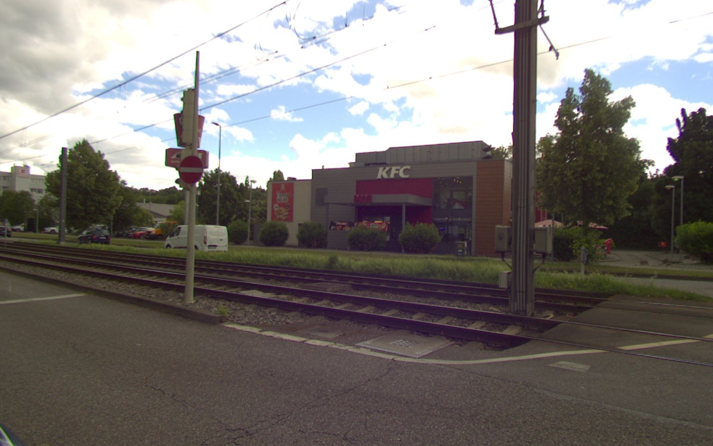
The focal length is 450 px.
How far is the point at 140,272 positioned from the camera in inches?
601

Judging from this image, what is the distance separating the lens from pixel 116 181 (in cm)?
5627

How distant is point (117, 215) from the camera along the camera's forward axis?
210 feet

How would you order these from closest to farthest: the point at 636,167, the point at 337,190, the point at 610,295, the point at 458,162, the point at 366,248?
the point at 610,295 < the point at 636,167 < the point at 366,248 < the point at 458,162 < the point at 337,190

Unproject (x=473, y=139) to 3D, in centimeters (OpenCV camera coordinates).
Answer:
(1031, -711, 3919)

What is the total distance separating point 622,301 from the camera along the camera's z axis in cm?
850

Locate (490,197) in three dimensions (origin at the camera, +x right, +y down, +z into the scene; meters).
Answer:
(11.04, -2.01, 36.66)

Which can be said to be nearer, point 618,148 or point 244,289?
point 244,289

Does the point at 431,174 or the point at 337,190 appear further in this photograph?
the point at 337,190

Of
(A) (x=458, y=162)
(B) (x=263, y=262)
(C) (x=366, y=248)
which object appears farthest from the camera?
(A) (x=458, y=162)

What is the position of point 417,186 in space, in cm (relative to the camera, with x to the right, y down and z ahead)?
(549, -319, 4013)

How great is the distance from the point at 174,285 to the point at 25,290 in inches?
128

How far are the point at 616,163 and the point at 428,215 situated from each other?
19.9 m

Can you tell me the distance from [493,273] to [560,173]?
34.3 ft

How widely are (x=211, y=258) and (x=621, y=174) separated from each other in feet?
63.8

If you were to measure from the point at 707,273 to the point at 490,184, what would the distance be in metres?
19.9

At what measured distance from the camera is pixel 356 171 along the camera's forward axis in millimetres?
43528

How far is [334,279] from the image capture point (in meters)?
12.7

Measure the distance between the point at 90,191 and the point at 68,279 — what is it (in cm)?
4866

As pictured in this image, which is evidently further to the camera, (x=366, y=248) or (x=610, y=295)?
(x=366, y=248)

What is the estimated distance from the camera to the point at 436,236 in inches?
1248

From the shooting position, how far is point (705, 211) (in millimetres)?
39589

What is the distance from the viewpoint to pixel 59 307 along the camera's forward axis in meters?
8.27
